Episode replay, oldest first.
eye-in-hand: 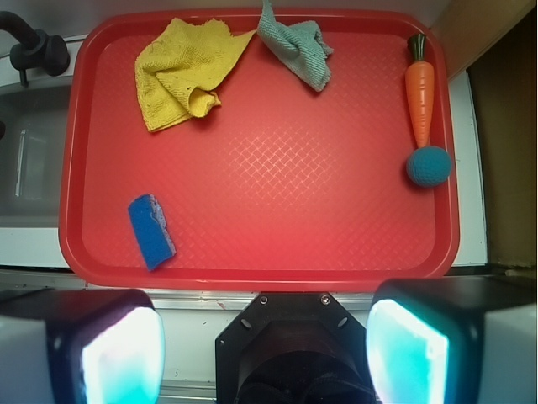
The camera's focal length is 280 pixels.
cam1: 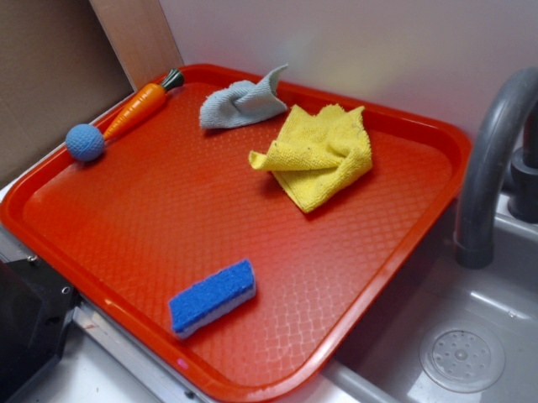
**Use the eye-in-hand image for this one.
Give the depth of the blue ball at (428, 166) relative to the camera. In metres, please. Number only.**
0.271

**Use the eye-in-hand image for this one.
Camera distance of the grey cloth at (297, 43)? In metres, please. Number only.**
0.282

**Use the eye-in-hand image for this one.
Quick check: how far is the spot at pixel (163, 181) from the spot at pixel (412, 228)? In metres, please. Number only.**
0.273

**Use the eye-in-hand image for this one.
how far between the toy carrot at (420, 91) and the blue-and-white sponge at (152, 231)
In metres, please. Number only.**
0.317

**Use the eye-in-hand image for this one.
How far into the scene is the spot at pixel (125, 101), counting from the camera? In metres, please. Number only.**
0.307

